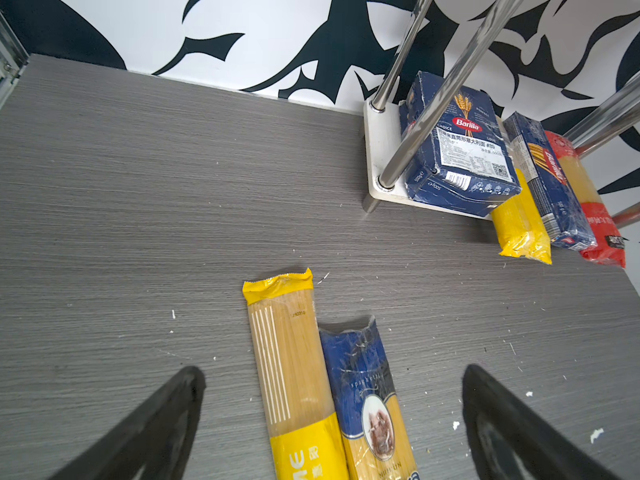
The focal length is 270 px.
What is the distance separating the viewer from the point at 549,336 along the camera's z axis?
0.434m

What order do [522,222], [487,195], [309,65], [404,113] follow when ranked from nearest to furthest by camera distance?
[487,195], [522,222], [404,113], [309,65]

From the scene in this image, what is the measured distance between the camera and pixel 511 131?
0.516 m

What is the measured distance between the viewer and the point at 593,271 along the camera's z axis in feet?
1.728

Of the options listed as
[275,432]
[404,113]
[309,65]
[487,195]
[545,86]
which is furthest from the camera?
[545,86]

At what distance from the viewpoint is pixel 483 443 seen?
7.6 centimetres

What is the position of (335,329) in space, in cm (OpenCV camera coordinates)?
(2.2, 11.0, 35.8)

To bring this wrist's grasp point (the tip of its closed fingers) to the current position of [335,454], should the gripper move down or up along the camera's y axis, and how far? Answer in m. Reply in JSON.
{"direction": "down", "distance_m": 0.147}

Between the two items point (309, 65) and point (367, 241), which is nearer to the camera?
point (367, 241)

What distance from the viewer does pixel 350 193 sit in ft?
1.501

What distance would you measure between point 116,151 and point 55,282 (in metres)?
0.180

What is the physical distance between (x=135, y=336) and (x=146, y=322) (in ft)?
0.049

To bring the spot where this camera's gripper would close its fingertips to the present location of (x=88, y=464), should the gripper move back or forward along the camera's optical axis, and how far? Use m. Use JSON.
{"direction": "back", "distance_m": 0.033}

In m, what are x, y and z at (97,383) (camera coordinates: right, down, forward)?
(-0.220, 0.132, 0.280)

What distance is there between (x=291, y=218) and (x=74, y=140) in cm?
31.3

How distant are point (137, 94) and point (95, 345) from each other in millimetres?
356

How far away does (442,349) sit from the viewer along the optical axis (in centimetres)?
38.1

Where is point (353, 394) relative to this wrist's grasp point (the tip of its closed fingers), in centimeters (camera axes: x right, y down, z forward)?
(3.6, 11.3, 20.8)

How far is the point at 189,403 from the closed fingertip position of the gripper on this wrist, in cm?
4.6

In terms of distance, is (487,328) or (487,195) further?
(487,328)

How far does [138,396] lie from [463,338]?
1.351 feet

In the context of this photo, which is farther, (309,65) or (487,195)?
(309,65)

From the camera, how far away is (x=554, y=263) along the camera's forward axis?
0.509 metres

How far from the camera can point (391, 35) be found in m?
0.462

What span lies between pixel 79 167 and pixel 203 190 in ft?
0.505

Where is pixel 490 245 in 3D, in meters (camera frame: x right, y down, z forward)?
(0.319, 0.008, 0.487)

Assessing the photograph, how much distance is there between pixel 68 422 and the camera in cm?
26.4
